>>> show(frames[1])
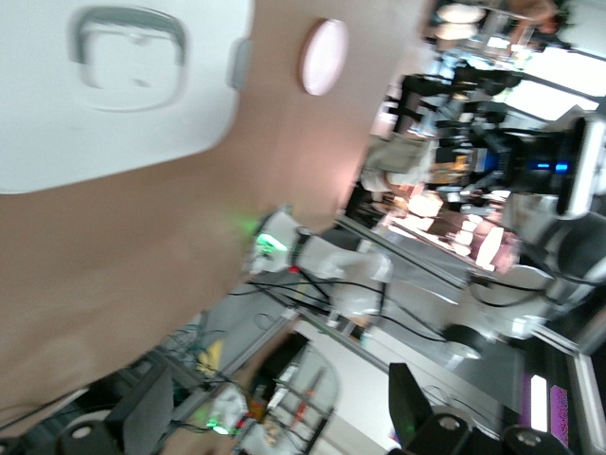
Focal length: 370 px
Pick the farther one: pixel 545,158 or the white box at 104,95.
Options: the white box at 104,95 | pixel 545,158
pixel 545,158
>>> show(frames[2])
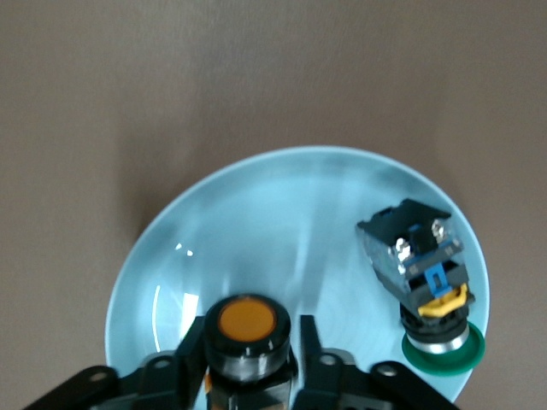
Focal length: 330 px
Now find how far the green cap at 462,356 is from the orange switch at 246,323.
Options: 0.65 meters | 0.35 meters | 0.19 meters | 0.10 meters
0.10 meters
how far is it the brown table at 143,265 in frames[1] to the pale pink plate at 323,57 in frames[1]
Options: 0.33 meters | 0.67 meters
0.67 meters
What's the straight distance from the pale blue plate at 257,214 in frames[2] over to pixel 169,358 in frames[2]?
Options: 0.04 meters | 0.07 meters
0.07 meters
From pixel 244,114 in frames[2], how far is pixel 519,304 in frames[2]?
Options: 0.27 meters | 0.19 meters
0.19 meters
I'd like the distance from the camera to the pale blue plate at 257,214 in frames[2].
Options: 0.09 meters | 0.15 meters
0.15 meters
